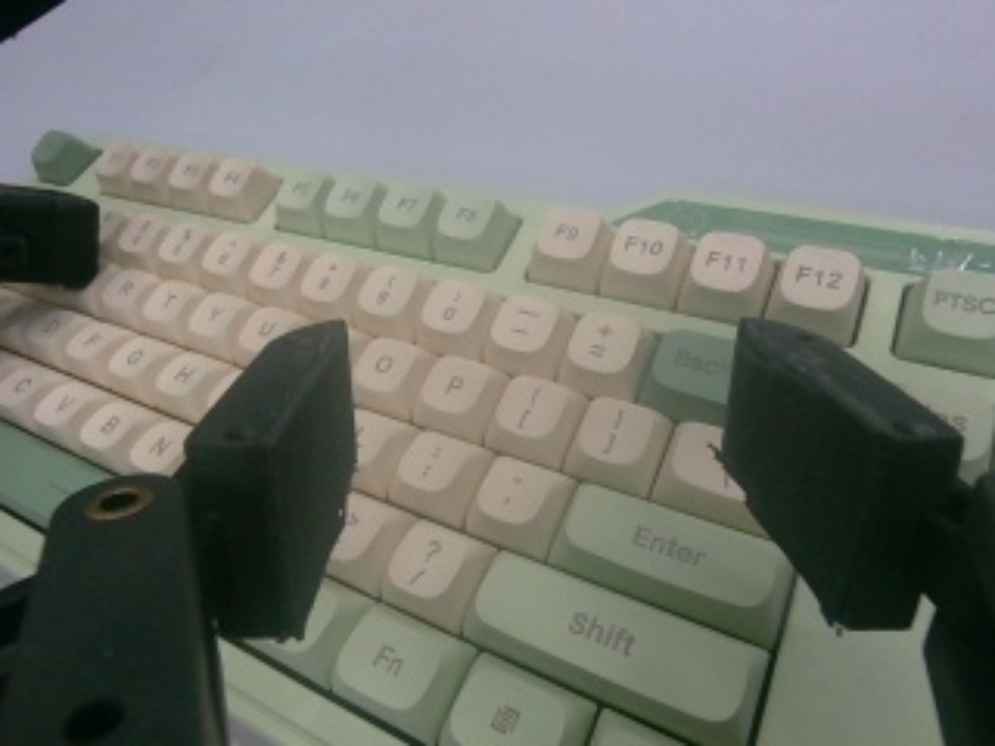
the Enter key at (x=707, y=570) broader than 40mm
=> no
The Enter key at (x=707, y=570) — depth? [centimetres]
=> 12cm
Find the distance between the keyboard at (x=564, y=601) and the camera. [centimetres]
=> 12cm
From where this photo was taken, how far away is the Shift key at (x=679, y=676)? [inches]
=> 4in
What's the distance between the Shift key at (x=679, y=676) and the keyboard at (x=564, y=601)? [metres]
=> 0.02m
